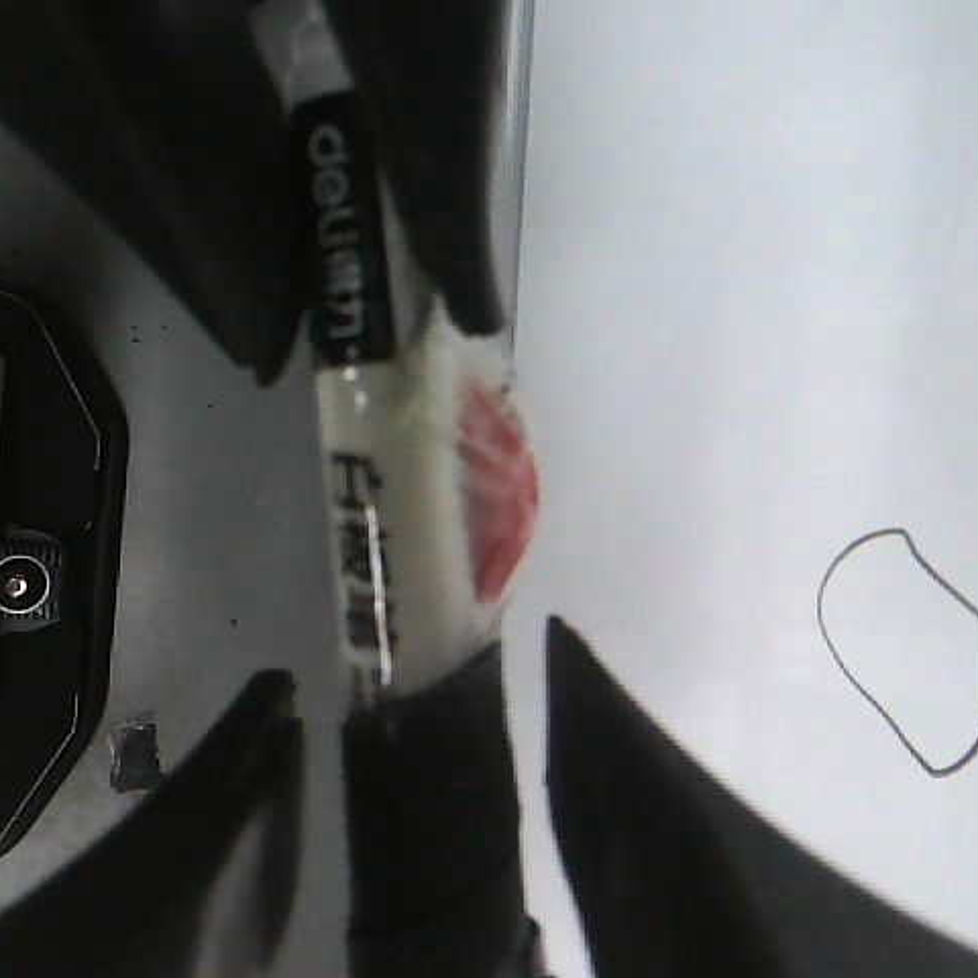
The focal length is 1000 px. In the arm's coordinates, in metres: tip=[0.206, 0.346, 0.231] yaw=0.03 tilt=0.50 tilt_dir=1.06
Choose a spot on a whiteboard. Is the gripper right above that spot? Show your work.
Whiteboard: at (797, 269)
Where the gripper would land: (439, 740)
Gap right in the picture ≈ 0.175 m
Gap up in the picture ≈ 0.108 m
Picture right, in the arm's axes = (cos(yaw), sin(yaw)) = (cos(0.03), sin(0.03)) = (1.000, 0.030)
Picture up, in the arm's axes = (-sin(yaw), cos(yaw)) = (-0.030, 1.000)
Move = gap right · picture right + gap up · picture up = 0.175 · (1.000, 0.030) + 0.108 · (-0.030, 1.000) = (0.172, 0.113) m
New position = tip + move = (0.206, 0.346) + (0.172, 0.113) = (0.378, 0.459) m
Length of the move = √(0.172² + 0.113²) = 0.206 m
Lined up (within 0.02 m)? 0.206 ≥ 0.02, so no
